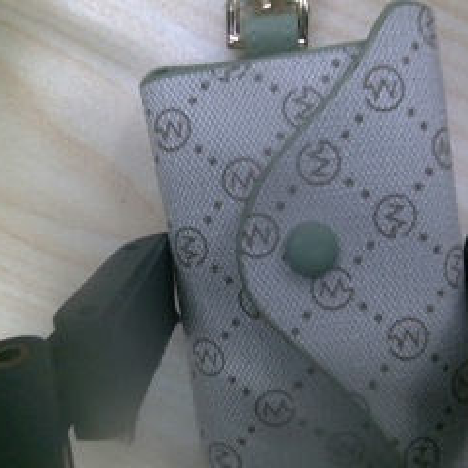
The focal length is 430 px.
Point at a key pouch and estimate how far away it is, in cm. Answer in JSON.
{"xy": [314, 264], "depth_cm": 8.0}
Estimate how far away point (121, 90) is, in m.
0.105
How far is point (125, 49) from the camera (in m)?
0.104
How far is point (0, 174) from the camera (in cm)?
10.7
